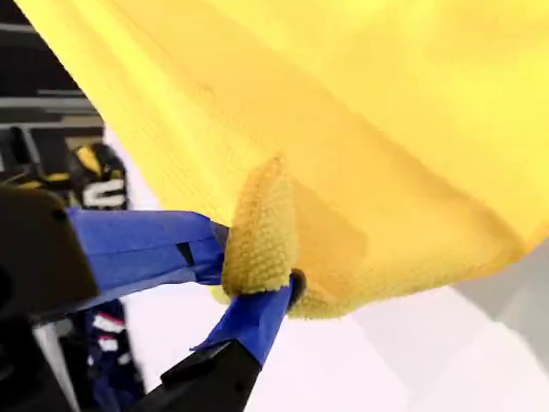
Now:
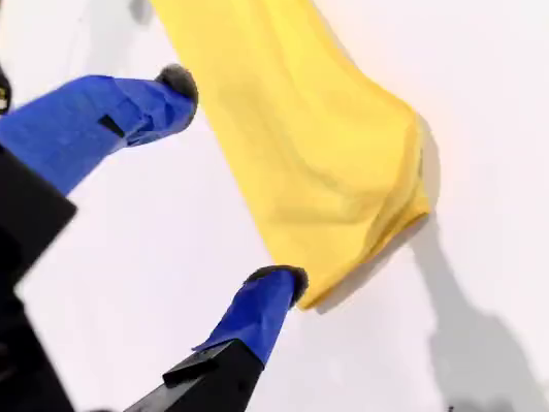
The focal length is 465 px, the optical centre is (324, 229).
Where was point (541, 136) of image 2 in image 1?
out of view
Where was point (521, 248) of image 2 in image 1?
out of view
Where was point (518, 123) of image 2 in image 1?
out of view
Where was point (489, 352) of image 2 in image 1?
out of view
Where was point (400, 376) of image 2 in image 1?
out of view
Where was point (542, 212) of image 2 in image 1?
out of view
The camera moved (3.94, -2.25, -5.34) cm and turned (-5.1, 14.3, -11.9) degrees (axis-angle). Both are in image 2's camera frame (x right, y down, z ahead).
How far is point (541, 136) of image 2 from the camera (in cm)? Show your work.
Same point in image 1: out of view, so can't triangulate
Depth ≈ 18.9 cm
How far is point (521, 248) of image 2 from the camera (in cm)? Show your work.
Same point in image 1: out of view, so can't triangulate
Depth ≈ 19.6 cm
